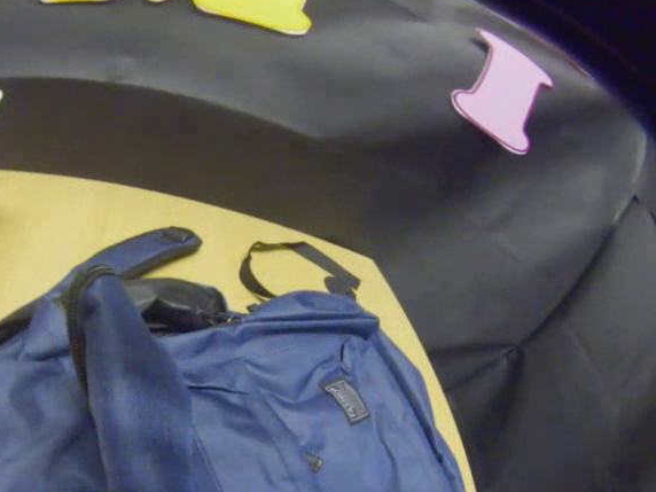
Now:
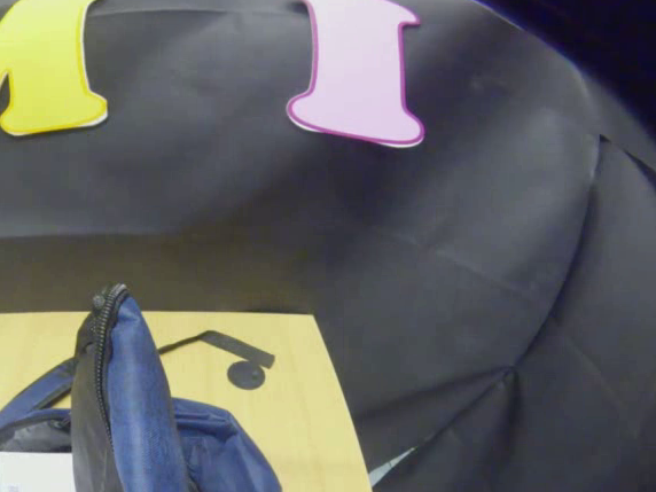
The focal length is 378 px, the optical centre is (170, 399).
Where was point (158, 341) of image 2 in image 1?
[253, 239]
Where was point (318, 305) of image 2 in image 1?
[383, 250]
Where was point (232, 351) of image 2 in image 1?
[321, 266]
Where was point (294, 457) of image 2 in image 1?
hidden
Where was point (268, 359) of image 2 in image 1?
[354, 281]
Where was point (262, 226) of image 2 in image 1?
[383, 165]
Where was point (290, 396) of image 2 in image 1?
hidden
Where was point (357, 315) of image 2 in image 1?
[414, 268]
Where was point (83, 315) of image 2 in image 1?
[165, 199]
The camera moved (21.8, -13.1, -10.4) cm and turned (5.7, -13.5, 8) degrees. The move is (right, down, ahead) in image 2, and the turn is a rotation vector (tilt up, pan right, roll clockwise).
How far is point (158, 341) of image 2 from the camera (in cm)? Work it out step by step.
In image 1: (253, 239)
Lens distortion: too large to triangulate
Depth ≈ 58.5 cm
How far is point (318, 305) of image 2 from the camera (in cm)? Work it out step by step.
In image 1: (383, 250)
Lens distortion: too large to triangulate
Depth ≈ 59.1 cm
